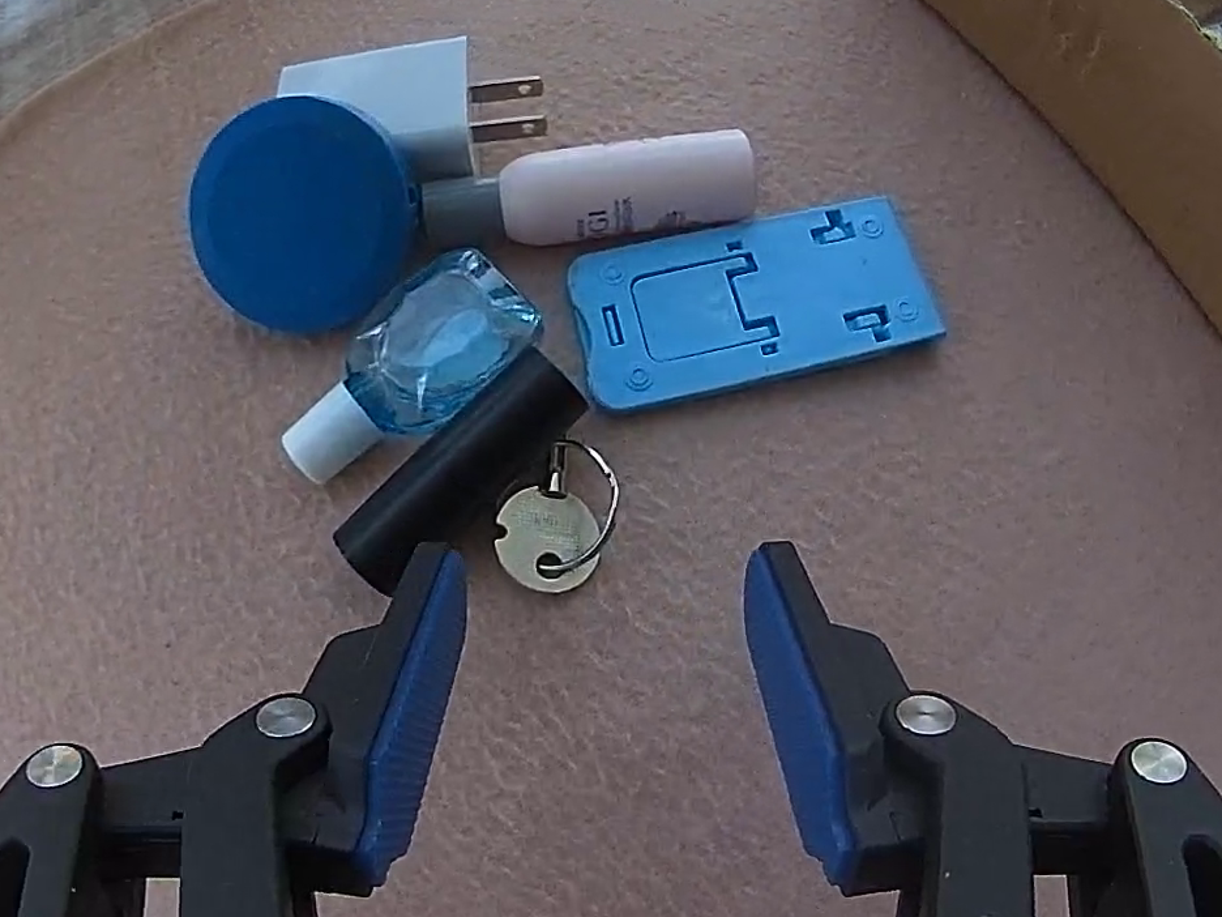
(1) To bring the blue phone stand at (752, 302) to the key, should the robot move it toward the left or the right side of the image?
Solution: left
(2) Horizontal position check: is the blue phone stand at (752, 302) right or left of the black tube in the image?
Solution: right
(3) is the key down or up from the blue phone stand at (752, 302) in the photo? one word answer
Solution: down
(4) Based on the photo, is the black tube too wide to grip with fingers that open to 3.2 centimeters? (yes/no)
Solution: no
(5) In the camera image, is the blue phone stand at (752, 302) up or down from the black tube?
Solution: up
